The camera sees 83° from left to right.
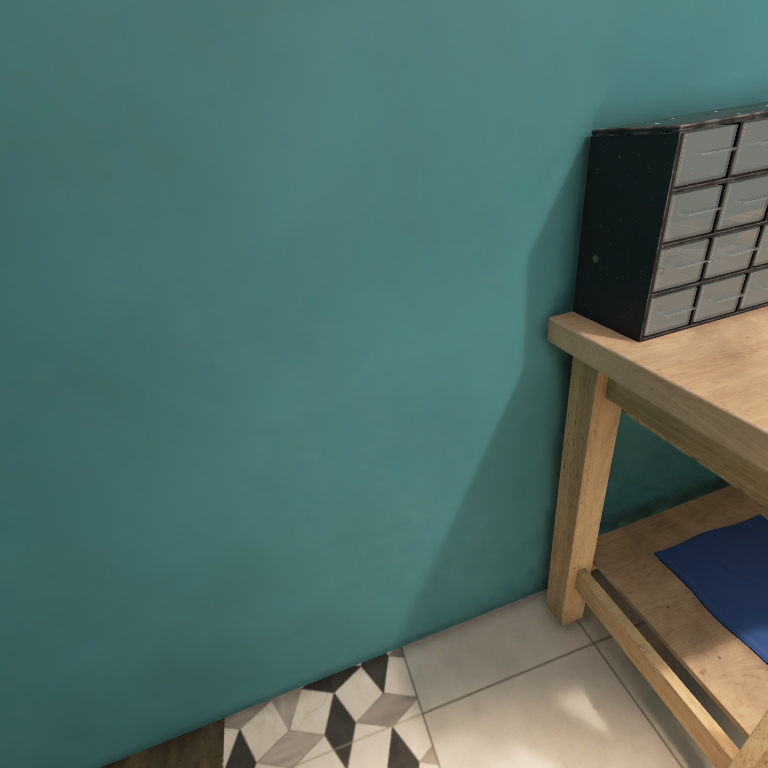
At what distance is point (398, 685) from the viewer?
3.622 ft

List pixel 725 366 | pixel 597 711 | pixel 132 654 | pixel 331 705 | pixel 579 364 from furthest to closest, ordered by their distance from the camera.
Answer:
1. pixel 331 705
2. pixel 597 711
3. pixel 132 654
4. pixel 579 364
5. pixel 725 366

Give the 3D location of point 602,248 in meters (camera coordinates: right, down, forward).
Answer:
(0.358, -0.222, 0.707)

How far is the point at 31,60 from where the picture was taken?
1.503ft

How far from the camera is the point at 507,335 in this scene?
0.810 metres

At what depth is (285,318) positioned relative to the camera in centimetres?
66.8

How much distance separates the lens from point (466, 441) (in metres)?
0.903

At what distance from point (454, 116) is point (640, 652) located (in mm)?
1078

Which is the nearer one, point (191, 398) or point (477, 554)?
point (191, 398)

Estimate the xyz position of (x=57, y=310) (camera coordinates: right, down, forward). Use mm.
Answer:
(-432, -97, 571)

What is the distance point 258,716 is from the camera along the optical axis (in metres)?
1.084

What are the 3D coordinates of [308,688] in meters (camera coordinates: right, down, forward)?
(-0.197, 0.794, 1.124)

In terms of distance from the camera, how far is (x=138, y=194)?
54.0cm

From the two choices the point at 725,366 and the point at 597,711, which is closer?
the point at 725,366

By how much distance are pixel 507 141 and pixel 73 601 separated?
42.61 inches

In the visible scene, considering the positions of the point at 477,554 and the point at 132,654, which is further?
the point at 477,554

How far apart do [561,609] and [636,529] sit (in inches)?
11.41

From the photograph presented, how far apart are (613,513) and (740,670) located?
417 millimetres

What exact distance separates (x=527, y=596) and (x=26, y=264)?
4.486 feet

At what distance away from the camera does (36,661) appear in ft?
2.719

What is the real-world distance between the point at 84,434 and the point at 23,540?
23.0cm

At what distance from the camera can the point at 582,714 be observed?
1.004 meters

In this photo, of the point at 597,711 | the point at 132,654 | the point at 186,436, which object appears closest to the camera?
the point at 186,436
